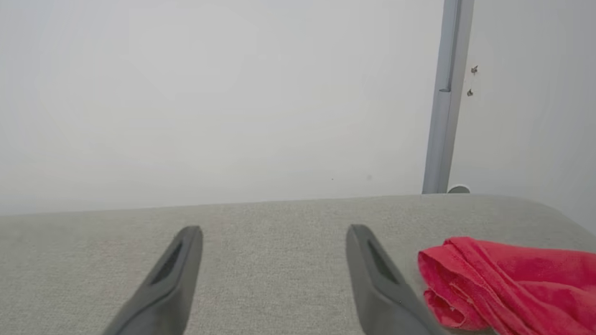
what depth is the spot at (541, 69) at
Give it in centimeters. Round it.
Answer: about 59 centimeters
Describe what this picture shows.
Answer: Two blurry gripper fingers reach over a grey surface with a crumpled red cloth on the right, in front of pale walls and a grey upright post.
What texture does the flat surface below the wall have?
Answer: fine grey speckles
hey which is further back, the spot at (255, 324) or the spot at (55, 103)
Answer: the spot at (55, 103)
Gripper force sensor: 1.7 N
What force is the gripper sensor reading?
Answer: The gripper force sensor reads 1.7 N.
Tell me which of the spot at (146, 95) and the spot at (254, 275) sits nearer to the lens.
Answer: the spot at (254, 275)
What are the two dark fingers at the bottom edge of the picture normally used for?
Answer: gripping objects
the point at (562, 304) further from lens than the grey upright post at (449, 61)
Answer: no
